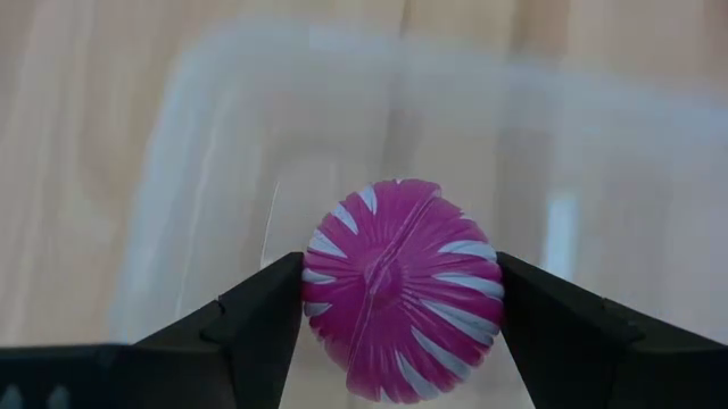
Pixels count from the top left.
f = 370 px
Check the distance from my fingertips to the magenta ball. Give it in centimeters.
-> 2.4 cm
